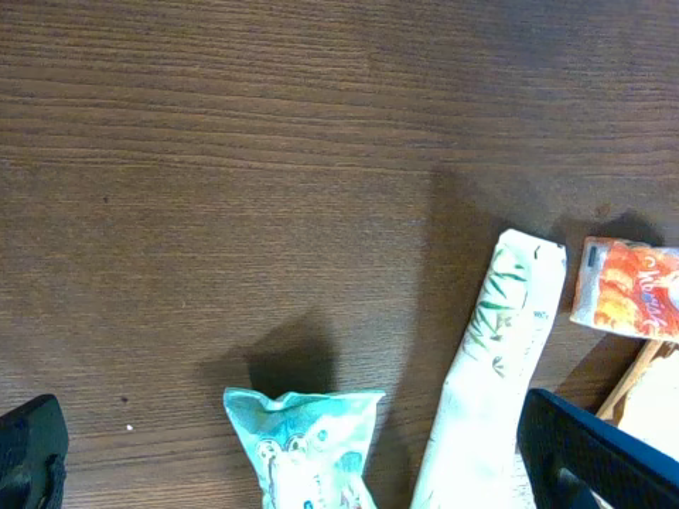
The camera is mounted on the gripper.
Prompt: How far is the point at (539,303) from me, looking through this camera, in mm? Tell me briefly.
Response: Looks like 251 mm.

Prompt: Depth to the point at (116,341), please. Answer in mm. Tell me briefly.
Response: Estimated at 229 mm.

Prompt: How far does the point at (265,347) lie from the point of view of this shot, in mm? Tell me briefly.
Response: Close to 251 mm.

Prompt: Range to the point at (659,232), in mm? Answer in a sentence.
Response: It's 306 mm away.

Prompt: Identify the one closer to the camera: the point at (658,161) or the point at (471,436). Tell me briefly.
Response: Looks like the point at (471,436).

Prompt: Give me the range from the camera to the point at (555,279). Answer in mm. Tell me briefly.
Response: Maybe 268 mm.

Prompt: how far is it the point at (265,347) to the point at (658,161)
Answer in mm. Answer in a sentence.
Response: It's about 262 mm.

